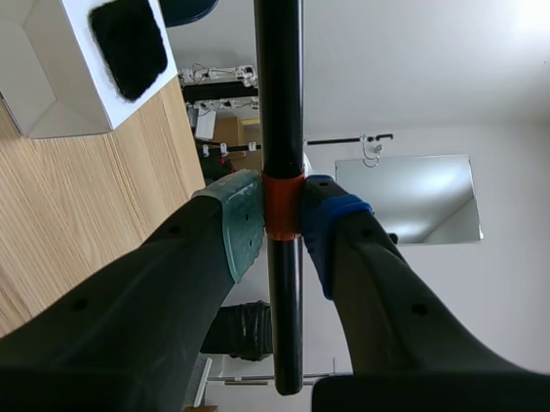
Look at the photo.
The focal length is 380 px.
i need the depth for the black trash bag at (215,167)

Around 2362 millimetres

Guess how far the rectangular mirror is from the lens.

Around 2690 millimetres

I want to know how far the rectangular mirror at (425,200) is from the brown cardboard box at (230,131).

Around 1416 millimetres

